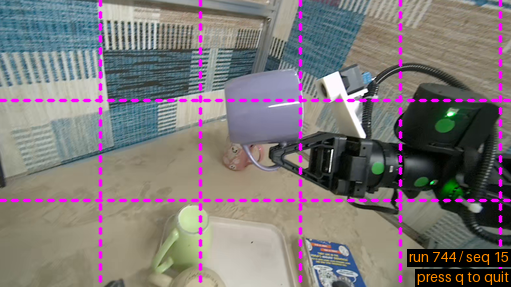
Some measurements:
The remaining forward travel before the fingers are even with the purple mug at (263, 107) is 18.1 cm.
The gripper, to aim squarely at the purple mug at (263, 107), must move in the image up.
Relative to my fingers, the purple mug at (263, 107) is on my right.
